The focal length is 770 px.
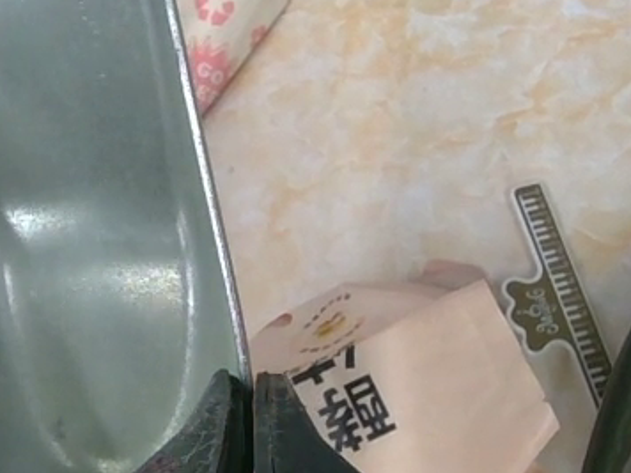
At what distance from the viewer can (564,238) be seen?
0.44m

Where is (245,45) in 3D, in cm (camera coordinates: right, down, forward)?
(-4.9, -13.0, 53.1)

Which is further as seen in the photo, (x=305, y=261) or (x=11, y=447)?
(x=305, y=261)

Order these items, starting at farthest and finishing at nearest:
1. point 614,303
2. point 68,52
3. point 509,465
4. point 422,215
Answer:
point 422,215 > point 614,303 > point 509,465 > point 68,52

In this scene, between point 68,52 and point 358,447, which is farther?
point 358,447

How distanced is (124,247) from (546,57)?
1.215 ft

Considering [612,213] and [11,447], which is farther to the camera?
[612,213]

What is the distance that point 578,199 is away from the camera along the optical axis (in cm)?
44.3

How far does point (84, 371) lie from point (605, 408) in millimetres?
259

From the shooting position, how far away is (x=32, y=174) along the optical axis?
0.540 feet

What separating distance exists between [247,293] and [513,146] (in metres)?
0.19

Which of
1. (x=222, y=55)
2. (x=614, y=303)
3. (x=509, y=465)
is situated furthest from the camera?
(x=222, y=55)

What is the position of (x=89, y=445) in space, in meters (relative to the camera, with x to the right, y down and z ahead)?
(-0.051, 0.048, 0.169)

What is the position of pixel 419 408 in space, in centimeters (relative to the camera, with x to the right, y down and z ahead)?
(3.5, 6.0, 26.4)

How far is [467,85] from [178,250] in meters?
0.35

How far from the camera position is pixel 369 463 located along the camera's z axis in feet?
0.86

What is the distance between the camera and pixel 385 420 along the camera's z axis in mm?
266

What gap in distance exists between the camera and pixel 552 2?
48.1 cm

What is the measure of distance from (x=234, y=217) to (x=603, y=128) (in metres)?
0.23

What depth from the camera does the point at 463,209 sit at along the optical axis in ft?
1.52

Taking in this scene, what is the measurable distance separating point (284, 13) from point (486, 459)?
0.38 m

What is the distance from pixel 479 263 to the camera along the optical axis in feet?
1.48

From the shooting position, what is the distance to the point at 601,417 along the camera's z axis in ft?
1.14
